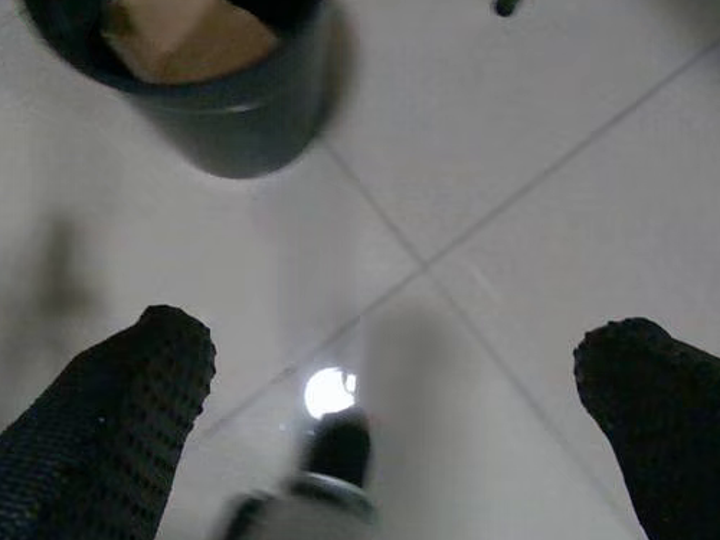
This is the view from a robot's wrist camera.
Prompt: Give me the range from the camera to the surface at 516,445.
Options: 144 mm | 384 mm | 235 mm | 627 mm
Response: 627 mm

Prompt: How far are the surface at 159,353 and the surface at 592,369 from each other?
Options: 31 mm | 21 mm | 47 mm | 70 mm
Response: 70 mm

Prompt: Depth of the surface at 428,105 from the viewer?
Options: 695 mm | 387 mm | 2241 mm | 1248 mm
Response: 695 mm

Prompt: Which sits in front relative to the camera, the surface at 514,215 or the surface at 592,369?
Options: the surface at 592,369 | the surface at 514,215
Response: the surface at 592,369

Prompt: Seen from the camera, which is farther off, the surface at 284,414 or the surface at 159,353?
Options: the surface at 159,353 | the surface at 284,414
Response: the surface at 284,414

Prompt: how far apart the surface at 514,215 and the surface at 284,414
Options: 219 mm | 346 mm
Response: 346 mm

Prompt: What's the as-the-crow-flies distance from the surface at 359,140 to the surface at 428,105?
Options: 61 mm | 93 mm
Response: 93 mm

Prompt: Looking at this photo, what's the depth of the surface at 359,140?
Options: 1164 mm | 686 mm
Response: 686 mm

